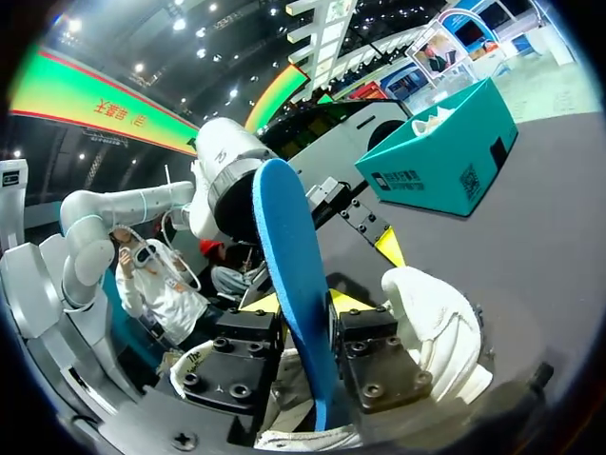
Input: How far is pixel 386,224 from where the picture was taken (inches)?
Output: About 5.8 in.
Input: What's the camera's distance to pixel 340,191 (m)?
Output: About 0.173 m.
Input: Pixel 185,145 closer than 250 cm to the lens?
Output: No.
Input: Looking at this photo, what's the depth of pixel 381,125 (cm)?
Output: About 234.4 cm.
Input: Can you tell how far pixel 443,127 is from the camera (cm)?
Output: About 20.3 cm.
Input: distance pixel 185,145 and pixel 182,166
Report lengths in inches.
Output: About 28.3 in.
